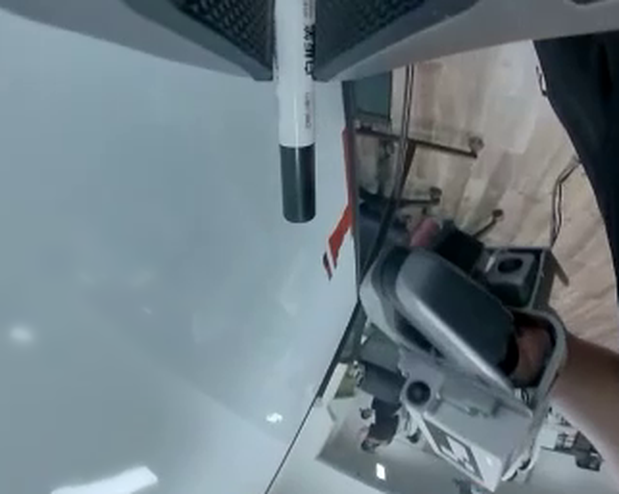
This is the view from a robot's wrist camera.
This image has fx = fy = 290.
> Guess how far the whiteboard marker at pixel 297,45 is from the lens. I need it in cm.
I'd say 10.0 centimetres.
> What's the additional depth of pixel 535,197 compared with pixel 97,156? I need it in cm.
by 124.5 centimetres
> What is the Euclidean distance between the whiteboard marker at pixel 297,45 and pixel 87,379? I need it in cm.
That's roughly 17.9 centimetres.
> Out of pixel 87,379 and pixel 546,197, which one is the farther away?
Pixel 546,197 is the more distant one.
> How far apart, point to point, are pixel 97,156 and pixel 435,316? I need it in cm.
I get 15.4 centimetres.
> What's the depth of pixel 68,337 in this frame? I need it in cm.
Its depth is about 10.0 centimetres.
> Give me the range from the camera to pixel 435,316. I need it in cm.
Approximately 12.2 centimetres.
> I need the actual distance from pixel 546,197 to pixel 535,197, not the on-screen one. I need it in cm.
Straight line: 6.1 centimetres.
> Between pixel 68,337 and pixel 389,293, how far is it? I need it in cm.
Just about 14.2 centimetres.
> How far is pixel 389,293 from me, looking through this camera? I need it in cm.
About 12.8 centimetres from the camera.
